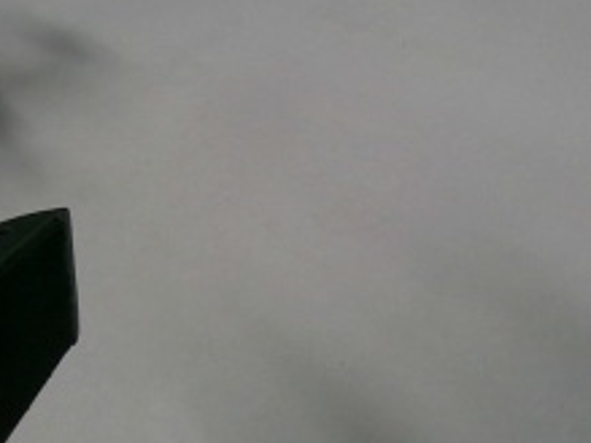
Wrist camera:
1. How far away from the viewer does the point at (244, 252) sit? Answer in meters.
0.236m
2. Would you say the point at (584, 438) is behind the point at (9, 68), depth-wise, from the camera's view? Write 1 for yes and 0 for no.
0
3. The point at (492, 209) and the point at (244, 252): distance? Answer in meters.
0.096m
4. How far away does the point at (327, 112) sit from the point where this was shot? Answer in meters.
0.276m
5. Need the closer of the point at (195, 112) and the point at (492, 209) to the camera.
the point at (492, 209)
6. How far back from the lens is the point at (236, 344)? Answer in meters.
0.210m
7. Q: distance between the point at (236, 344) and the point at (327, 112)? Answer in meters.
0.121m
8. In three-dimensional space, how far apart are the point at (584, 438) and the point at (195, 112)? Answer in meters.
0.225m
